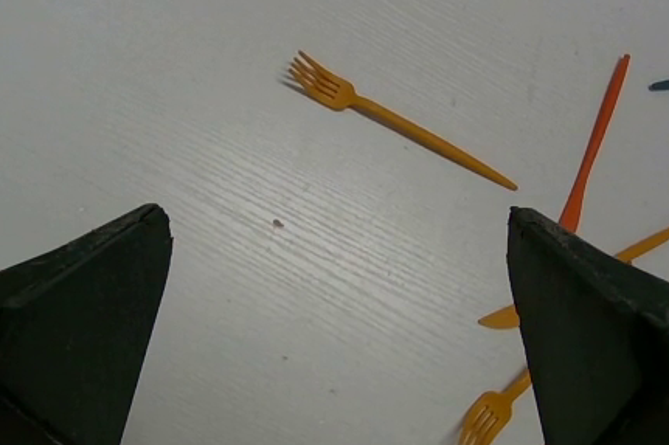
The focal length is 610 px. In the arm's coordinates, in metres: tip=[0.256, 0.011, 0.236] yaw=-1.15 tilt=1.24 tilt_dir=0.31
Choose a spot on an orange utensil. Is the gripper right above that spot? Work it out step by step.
Orange utensil: pixel (329, 90)
Spot straight below the gripper: (232, 301)
Gap right in the picture ~ 0.053 m
Gap up in the picture ~ 0.138 m
Picture right, in the arm's axes = (cos(yaw), sin(yaw)) = (cos(-1.15), sin(-1.15)) = (0.408, -0.913)
Picture up, in the arm's axes = (-sin(yaw), cos(yaw)) = (0.913, 0.408)
Move = gap right * picture right + gap up * picture up = 0.053 * (0.408, -0.913) + 0.138 * (0.913, 0.408) = (0.148, 0.008) m
Target = tip + move = (0.256, 0.011) + (0.148, 0.008) = (0.404, 0.019) m
Length of the move = sqrt(0.148**2 + 0.008**2) = 0.148 m
Lined up (within 0.02 m)? 0.148 >= 0.02, so no
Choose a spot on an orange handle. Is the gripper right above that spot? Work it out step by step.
Orange handle: pixel (363, 106)
Spot straight below the gripper: (232, 301)
Gap right in the picture ~ 0.077 m
Gap up in the picture ~ 0.130 m
Picture right, in the arm's axes = (cos(yaw), sin(yaw)) = (cos(-1.15), sin(-1.15)) = (0.408, -0.913)
Picture up, in the arm's axes = (-sin(yaw), cos(yaw)) = (0.913, 0.408)
Move = gap right * picture right + gap up * picture up = 0.077 * (0.408, -0.913) + 0.130 * (0.913, 0.408) = (0.150, -0.017) m
Target = tip + move = (0.256, 0.011) + (0.150, -0.017) = (0.406, -0.006) m
Length of the move = sqrt(0.150**2 + (-0.017)**2) = 0.151 m
Lined up (within 0.02 m)? 0.151 >= 0.02, so no
